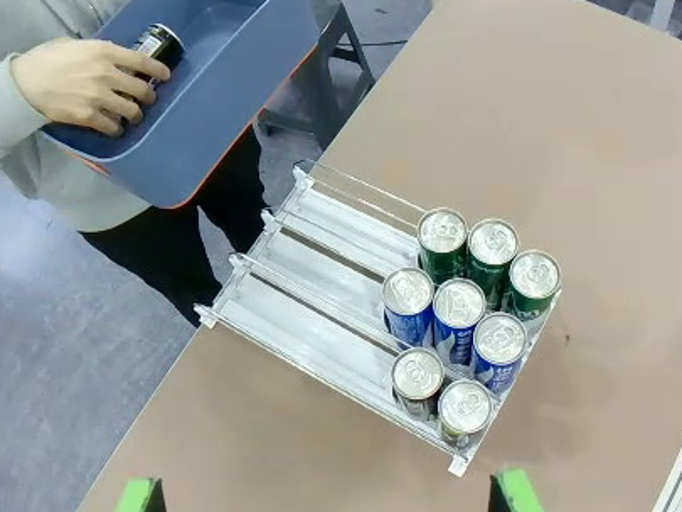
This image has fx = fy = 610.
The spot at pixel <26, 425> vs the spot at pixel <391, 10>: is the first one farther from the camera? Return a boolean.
False
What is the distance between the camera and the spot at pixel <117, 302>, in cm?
Around 184cm.
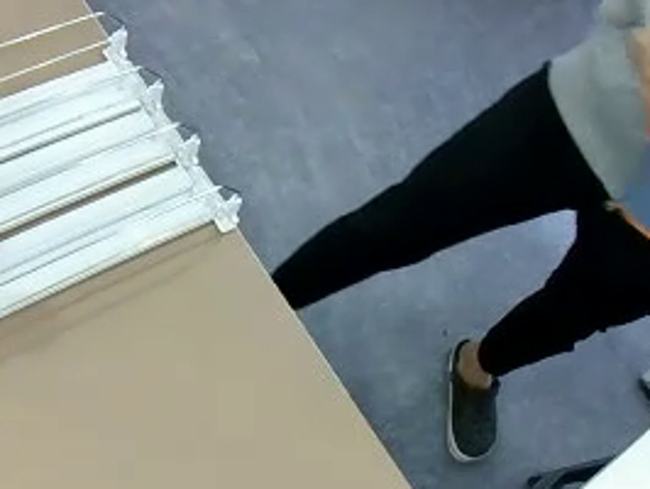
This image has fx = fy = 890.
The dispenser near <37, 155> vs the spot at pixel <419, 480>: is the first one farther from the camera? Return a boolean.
False
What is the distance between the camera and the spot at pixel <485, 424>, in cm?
Around 178cm.
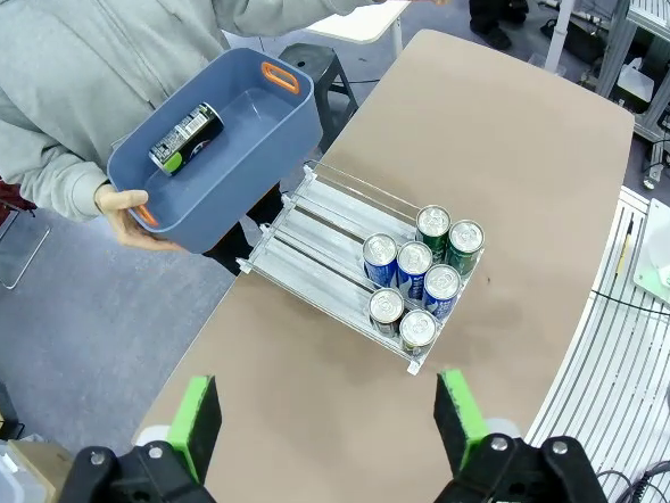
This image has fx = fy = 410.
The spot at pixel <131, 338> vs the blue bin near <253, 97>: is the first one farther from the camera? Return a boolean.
True
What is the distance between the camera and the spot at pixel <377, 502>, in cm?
Around 58cm.
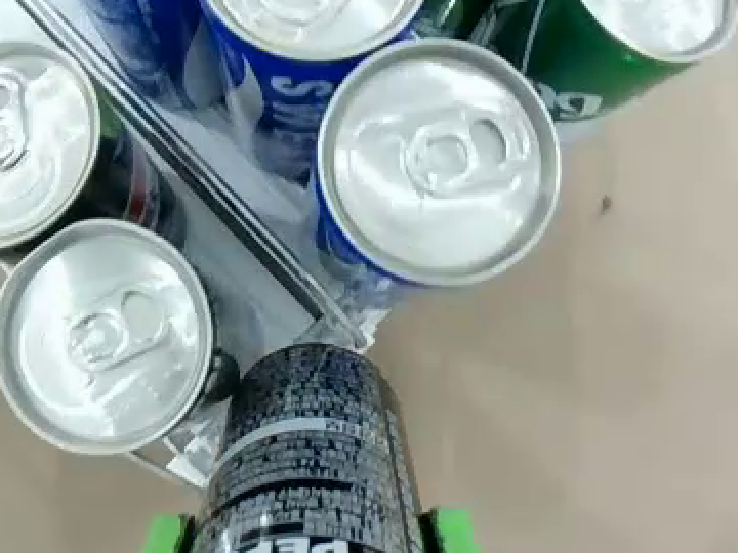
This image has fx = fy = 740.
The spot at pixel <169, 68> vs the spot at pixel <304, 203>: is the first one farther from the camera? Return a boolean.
False
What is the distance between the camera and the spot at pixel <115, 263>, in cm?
Around 15cm.
